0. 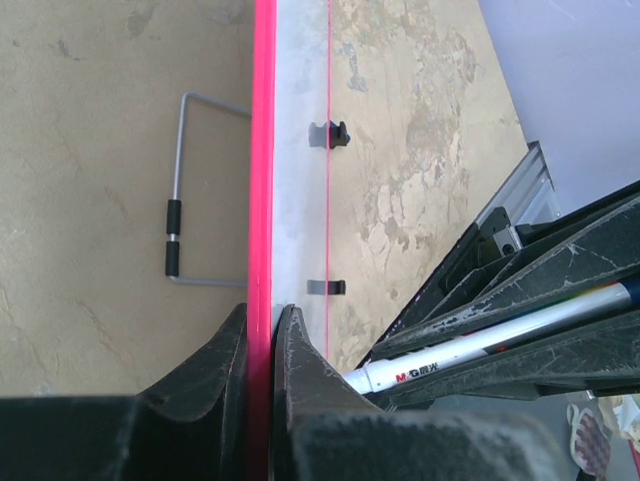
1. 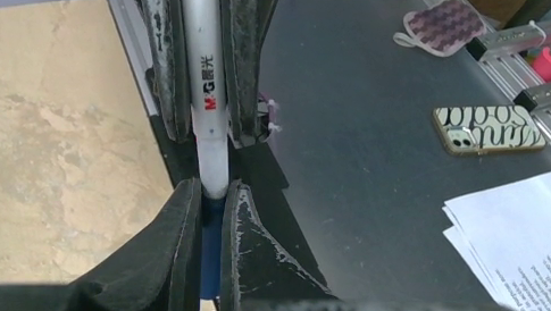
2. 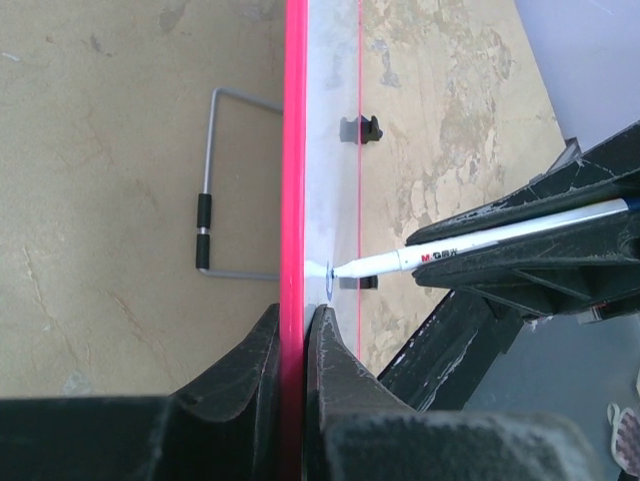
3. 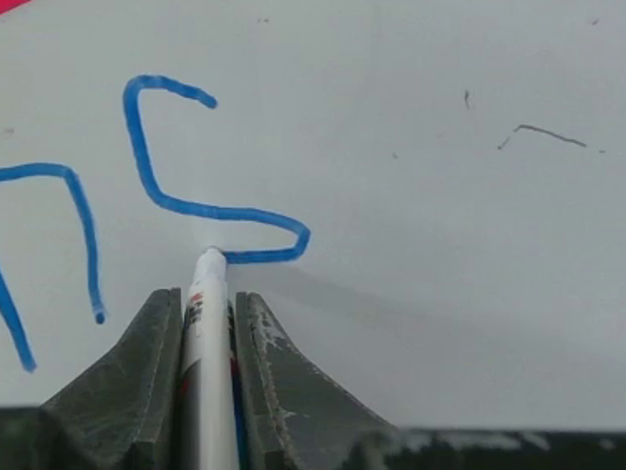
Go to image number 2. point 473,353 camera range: 53 centimeters.
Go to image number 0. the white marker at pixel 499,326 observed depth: 15 centimeters.
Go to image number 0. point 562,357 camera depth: 14 centimeters.
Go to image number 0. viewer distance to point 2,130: 26 centimeters.
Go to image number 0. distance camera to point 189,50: 36 centimeters.
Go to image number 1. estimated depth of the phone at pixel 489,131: 66 centimeters.
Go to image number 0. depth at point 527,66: 74 centimeters.
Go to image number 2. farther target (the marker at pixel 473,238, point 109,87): Point 109,87.
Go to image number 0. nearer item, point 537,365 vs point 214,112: Point 537,365.
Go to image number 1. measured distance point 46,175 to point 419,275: 41 centimeters.
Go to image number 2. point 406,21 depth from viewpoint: 53 centimeters.
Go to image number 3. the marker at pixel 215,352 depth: 11 centimeters.
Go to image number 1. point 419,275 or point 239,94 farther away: Point 419,275.
